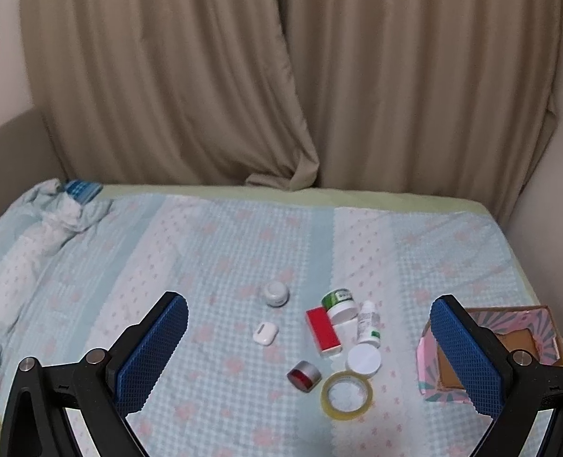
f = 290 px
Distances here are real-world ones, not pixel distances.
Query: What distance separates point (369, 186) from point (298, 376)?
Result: ~768mm
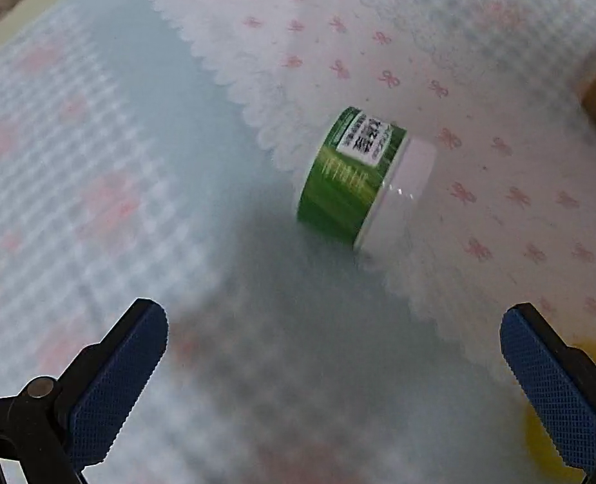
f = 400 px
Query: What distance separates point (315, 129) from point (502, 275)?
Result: ~151mm
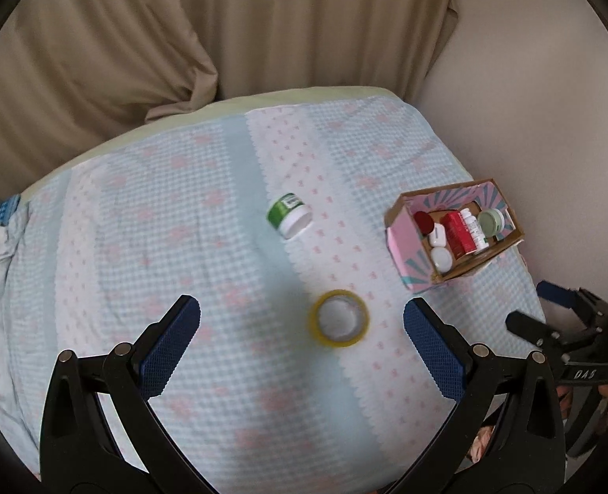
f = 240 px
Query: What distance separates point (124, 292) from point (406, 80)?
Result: ~1177mm
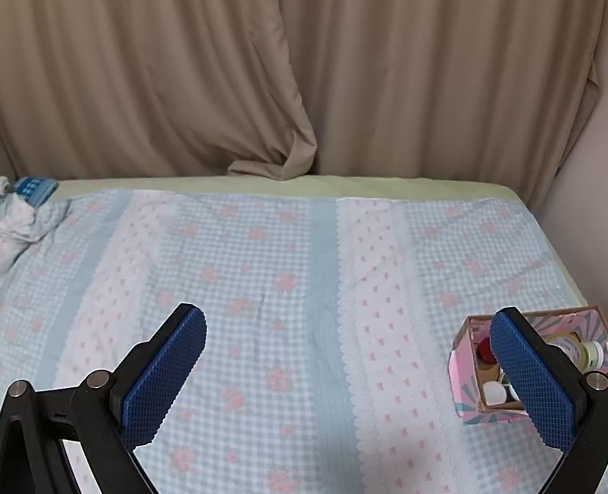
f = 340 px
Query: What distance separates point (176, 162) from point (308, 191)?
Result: ~462mm
